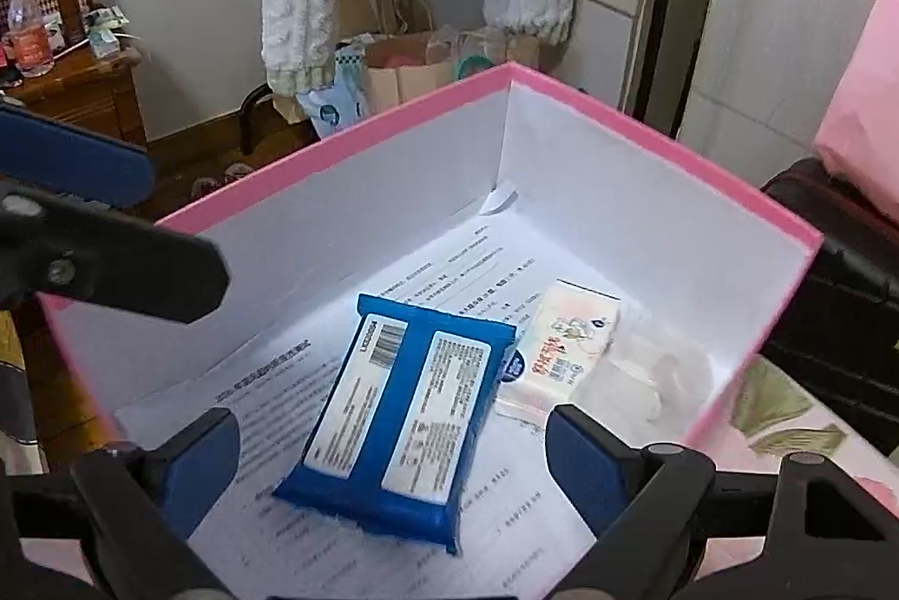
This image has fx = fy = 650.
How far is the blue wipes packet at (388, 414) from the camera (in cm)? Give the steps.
Real size ≈ 7.1 cm
Endpoints: (328, 398), (476, 438)
Apparent size = sqrt((476 - 328)^2 + (438 - 398)^2) = 153 px
Depth = focal length * real size / apparent size = 650 * 7.1 / 153 = 30.2 cm
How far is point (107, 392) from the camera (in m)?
0.270
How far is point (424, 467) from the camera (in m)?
0.274
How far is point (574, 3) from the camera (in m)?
1.114
